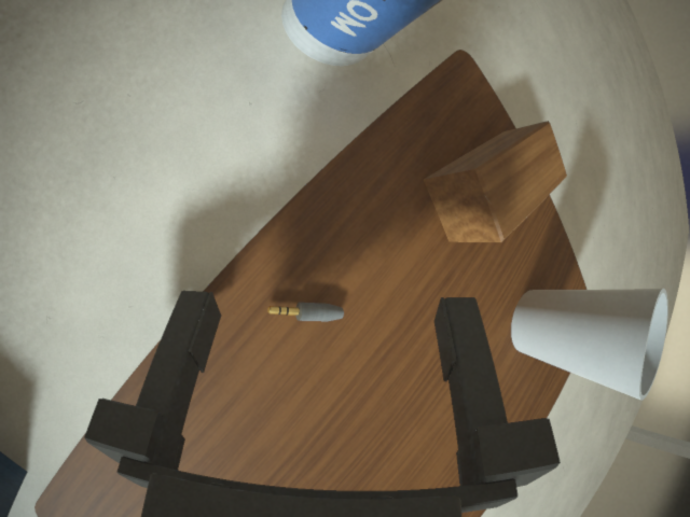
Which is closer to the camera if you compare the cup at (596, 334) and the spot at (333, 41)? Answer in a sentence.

Depth-wise, of the cup at (596, 334) and the spot at (333, 41), the nearer is the spot at (333, 41).

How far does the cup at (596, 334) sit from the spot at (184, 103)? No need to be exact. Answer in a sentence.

The vector from the spot at (184, 103) to the cup at (596, 334) has a length of 25 cm.

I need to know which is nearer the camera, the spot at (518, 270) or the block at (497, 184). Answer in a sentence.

In this photo, of the spot at (518, 270) and the block at (497, 184), the one closer to the camera is the block at (497, 184).

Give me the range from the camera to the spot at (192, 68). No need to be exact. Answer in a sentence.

In this image, the depth of the spot at (192, 68) is roughly 13 cm.

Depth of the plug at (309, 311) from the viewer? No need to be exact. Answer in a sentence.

Relative to the camera, the plug at (309, 311) sits at a depth of 15 cm.

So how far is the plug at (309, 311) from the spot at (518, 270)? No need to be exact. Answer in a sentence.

The vector from the plug at (309, 311) to the spot at (518, 270) has a length of 16 cm.

